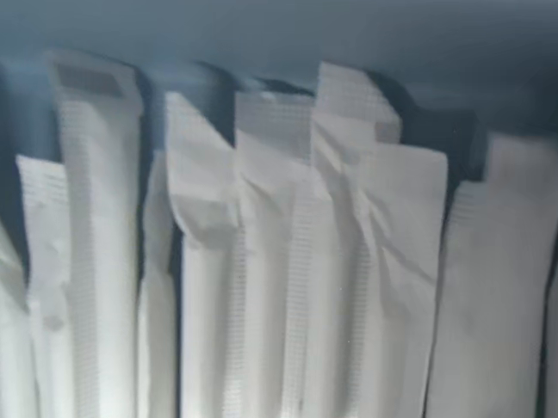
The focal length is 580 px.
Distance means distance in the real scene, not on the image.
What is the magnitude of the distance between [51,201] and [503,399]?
8.5 cm

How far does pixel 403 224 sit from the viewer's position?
9.7cm

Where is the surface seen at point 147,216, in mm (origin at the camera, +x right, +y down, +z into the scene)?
(-21, 2, 112)

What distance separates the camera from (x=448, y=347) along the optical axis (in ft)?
0.322

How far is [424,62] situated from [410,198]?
0.82 inches

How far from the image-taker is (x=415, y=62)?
9.1cm

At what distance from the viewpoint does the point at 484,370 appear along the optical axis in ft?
0.315

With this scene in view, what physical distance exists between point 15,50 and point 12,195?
0.024 meters

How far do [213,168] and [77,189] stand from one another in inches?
0.91

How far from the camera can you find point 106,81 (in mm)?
111

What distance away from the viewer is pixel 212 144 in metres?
0.106

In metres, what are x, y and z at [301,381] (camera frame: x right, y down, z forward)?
(0.005, 0.029, 0.108)

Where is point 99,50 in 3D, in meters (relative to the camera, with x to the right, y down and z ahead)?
(-0.026, -0.024, 0.107)

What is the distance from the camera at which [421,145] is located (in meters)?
0.098

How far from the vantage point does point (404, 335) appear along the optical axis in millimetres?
100

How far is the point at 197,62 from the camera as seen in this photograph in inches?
4.16

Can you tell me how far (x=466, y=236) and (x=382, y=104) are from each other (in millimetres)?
25
